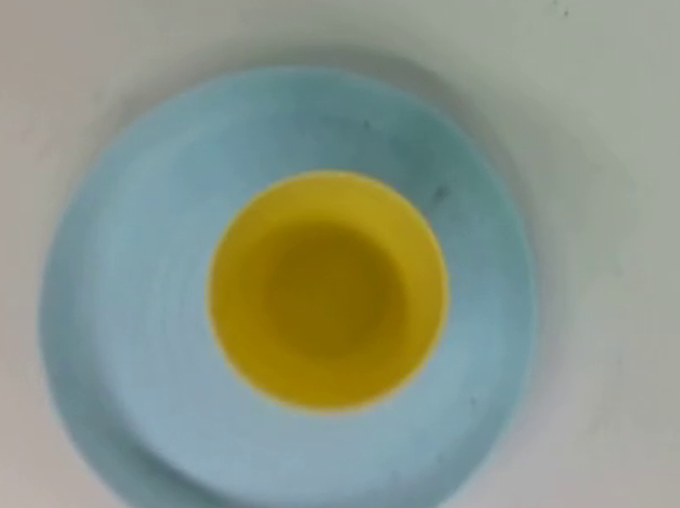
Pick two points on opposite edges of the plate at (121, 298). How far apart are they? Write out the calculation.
True size ≈ 19.4 cm
Edge pixels: (41, 308), (535, 308)
Size in pixels = 535 − 41 = 494 px
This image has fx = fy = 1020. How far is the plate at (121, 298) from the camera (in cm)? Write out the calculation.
Distance = focal length × true size ÷ size in pixels = 1020 × 19.4 ÷ 494 = 40.1 cm
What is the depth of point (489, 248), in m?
0.419
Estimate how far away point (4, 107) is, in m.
0.408
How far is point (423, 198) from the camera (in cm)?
41.9
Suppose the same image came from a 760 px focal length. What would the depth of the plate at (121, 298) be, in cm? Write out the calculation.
Distance = focal length × true size ÷ size in pixels = 760 × 19.4 ÷ 494 = 29.8 cm
